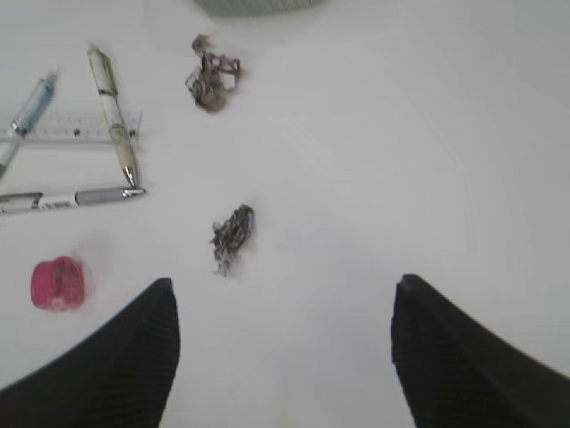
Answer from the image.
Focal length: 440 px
Can you confirm the paper scrap at pixel column 232, row 237 lies to the right of the end effector? (yes/no) no
Would moving the gripper 10 inches in its pointing direction leave it still before the paper scrap at pixel column 232, row 237? (yes/no) no
